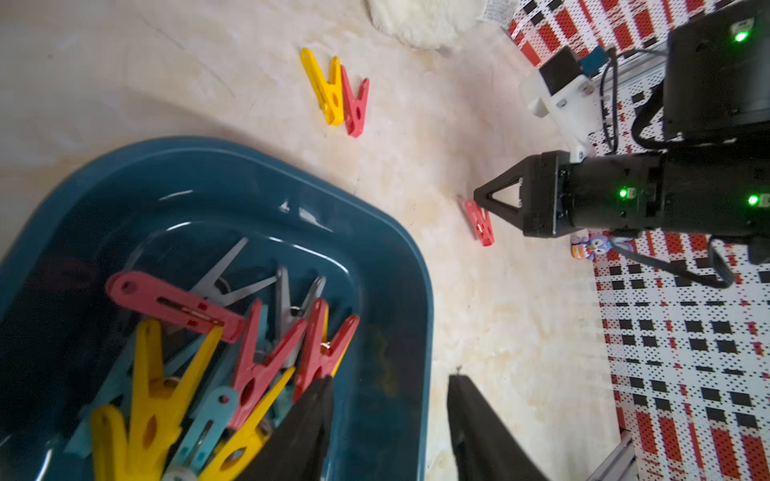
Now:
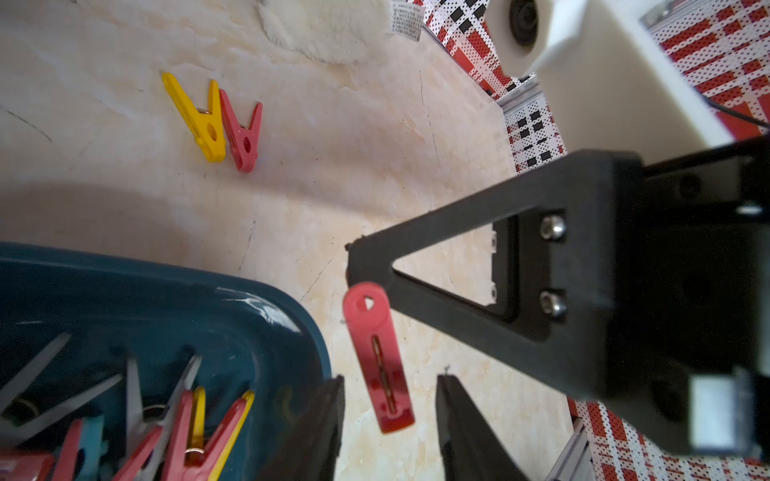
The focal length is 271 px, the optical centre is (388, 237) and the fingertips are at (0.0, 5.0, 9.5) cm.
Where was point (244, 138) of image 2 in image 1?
[356, 107]
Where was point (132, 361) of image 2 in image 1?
[284, 269]
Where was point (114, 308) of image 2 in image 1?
[273, 227]
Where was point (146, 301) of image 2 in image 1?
[299, 223]
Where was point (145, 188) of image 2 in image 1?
[288, 140]
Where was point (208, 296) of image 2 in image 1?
[346, 222]
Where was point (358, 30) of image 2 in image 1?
[453, 16]
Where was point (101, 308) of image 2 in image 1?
[265, 226]
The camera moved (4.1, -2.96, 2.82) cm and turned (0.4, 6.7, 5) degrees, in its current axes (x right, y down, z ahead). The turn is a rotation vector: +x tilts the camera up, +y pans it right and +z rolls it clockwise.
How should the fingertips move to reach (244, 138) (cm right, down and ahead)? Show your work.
In image 1: (356, 107)
Lens distortion: small
Corrected for the turn = (356, 107) rotated by (-0.4, -6.7, -5) degrees = (312, 111)
Parallax in x = 312 - 244 = 68 px
Pixels from centre = 312 - 388 = -76 px
Depth = (focal length * move right - pixels from centre * move ahead) / parallax = (271 * 4.1 - (-76) * 2.82) / 68 = (1111.1 - (-214.32)) / 68 = 1325.42 / 68 = 19.5 cm
Right of the camera: about -10.5 cm
Down from the camera: about -6.7 cm
Offset = (right, down, depth) - fingertips = (-10.5, -6.7, 19.5) - (0.0, 5.0, 9.5) = (-10.5, -11.7, 10.0) cm
Between the fingers? no
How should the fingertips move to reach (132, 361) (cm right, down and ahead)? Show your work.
In image 1: (284, 269)
Lens distortion: small
Corrected for the turn = (284, 269) rotated by (-0.4, -6.7, -5) degrees = (249, 284)
Parallax in x = 249 - 132 = 117 px
Pixels from centre = 249 - 388 = -139 px
Depth = (focal length * move right - pixels from centre * move ahead) / parallax = (271 * 4.1 - (-139) * 2.82) / 117 = (1111.1 - (-391.98)) / 117 = 1503.08 / 117 = 12.8 cm
Right of the camera: about -12.2 cm
Down from the camera: about 5.5 cm
Offset = (right, down, depth) - fingertips = (-12.2, 5.5, 12.8) - (0.0, 5.0, 9.5) = (-12.2, 0.5, 3.3) cm
Between the fingers? no
